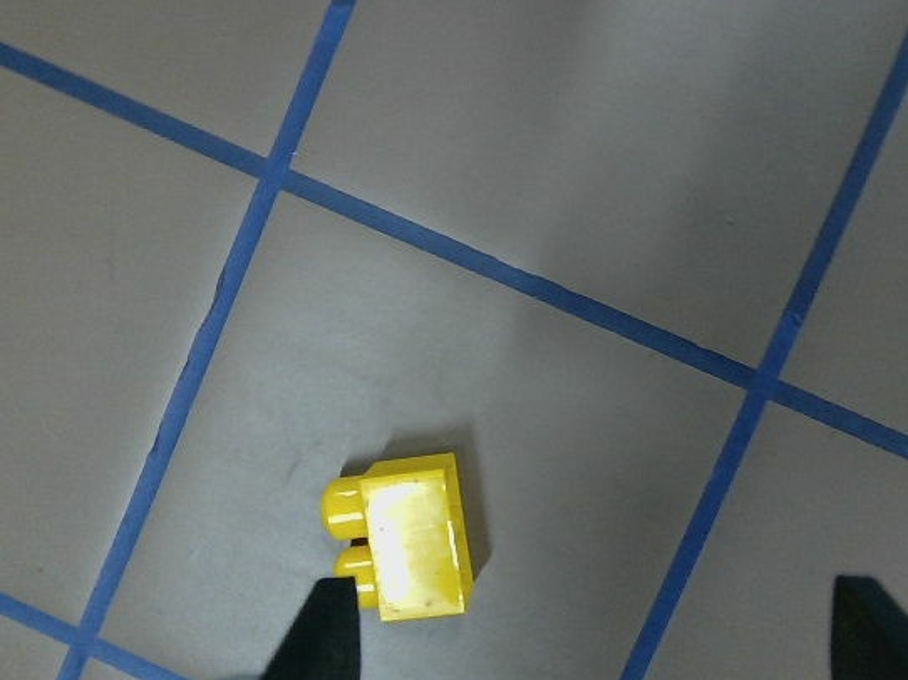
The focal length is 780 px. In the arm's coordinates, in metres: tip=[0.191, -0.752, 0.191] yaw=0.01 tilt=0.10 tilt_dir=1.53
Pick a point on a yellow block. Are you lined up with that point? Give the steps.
Yellow block: pixel (407, 561)
Where the gripper would land: (570, 429)
Gap right in the image ≈ -0.069 m
Gap up in the image ≈ -0.049 m
Image right, in the arm's axes = (cos(yaw), sin(yaw)) = (cos(0.01), sin(0.01)) = (1.000, 0.010)
Image up, in the arm's axes = (-sin(yaw), cos(yaw)) = (-0.010, 1.000)
Move = gap right × image right + gap up × image up = -0.069 × (1.000, 0.010) + (-0.049) × (-0.010, 1.000) = (-0.069, -0.050) m
Goal = tip + move = (0.191, -0.752) + (-0.069, -0.050) = (0.122, -0.802) m
Distance to move = √((-0.069)² + (-0.050)²) = 0.085 m
Lined up (within 0.02 m)? 0.085 ≥ 0.02, so no
